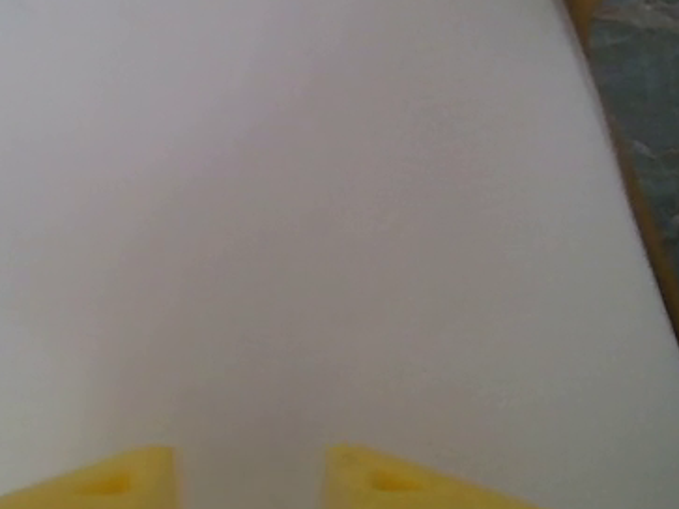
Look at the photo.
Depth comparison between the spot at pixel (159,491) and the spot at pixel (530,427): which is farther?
I think the spot at pixel (530,427).
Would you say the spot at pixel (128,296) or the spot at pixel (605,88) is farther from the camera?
That would be the spot at pixel (605,88).
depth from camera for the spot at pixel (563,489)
I'd estimate 0.113 meters.
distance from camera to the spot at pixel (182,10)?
The camera is 0.117 meters from the spot at pixel (182,10).
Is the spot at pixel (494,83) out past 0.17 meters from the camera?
no
